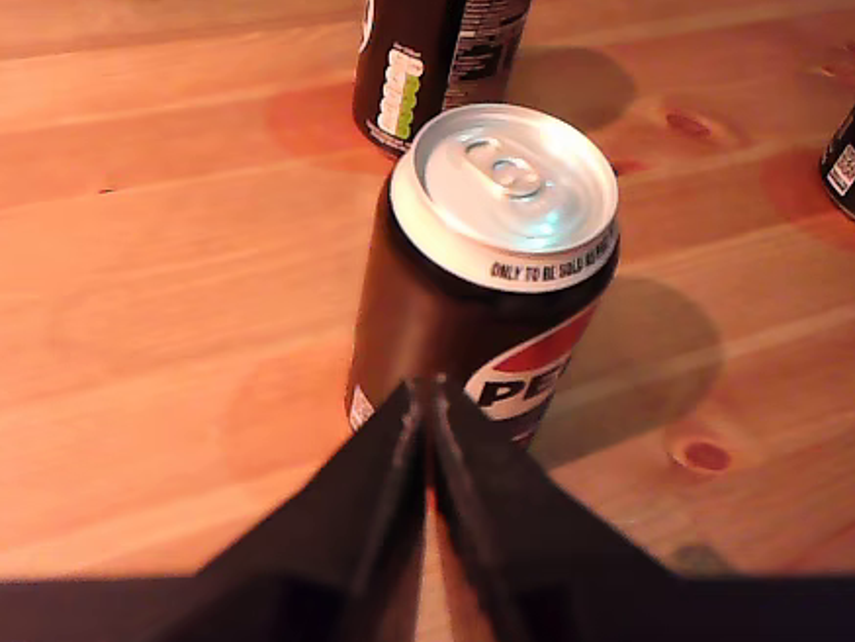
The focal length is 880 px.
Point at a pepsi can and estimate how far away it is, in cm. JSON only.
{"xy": [494, 245], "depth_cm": 20.9}
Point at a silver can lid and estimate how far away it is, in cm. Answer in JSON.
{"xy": [503, 186], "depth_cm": 22.2}
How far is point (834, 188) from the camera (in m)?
0.41
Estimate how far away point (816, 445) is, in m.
0.32
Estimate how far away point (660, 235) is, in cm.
38.3
